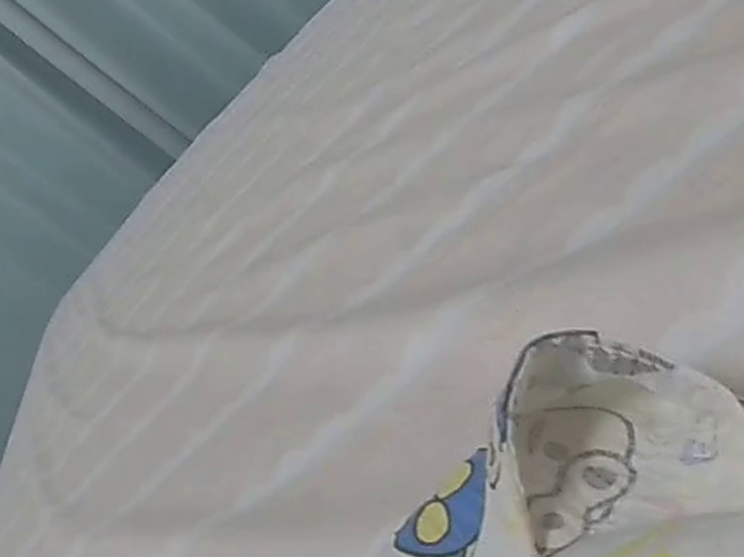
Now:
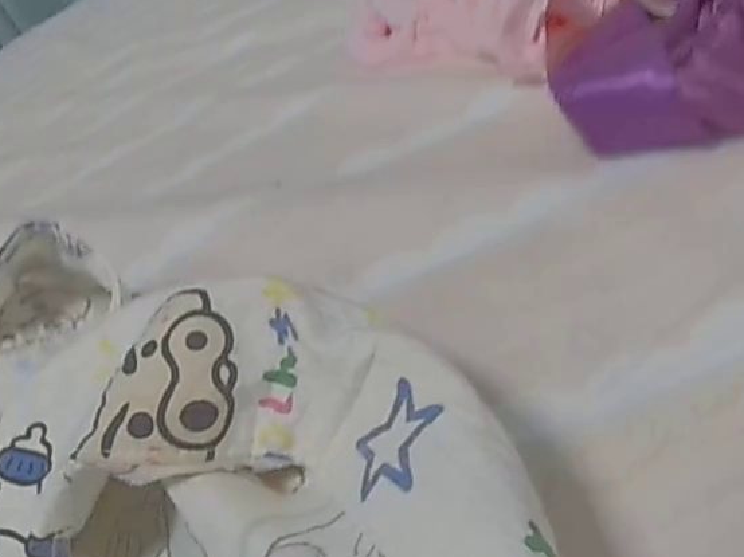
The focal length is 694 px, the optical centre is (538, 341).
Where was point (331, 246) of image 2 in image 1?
out of view
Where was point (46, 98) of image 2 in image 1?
[291, 176]
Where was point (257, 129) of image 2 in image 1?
[734, 108]
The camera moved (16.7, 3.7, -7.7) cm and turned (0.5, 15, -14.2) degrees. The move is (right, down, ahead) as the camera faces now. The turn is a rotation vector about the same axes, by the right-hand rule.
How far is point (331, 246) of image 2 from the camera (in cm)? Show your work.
Same point in image 1: out of view, so can't triangulate
Depth by eye ≈ 24.3 cm
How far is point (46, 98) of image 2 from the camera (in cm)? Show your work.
Same point in image 1: (291, 176)
Lens distortion: too large to triangulate
Depth by eye ≈ 53.3 cm
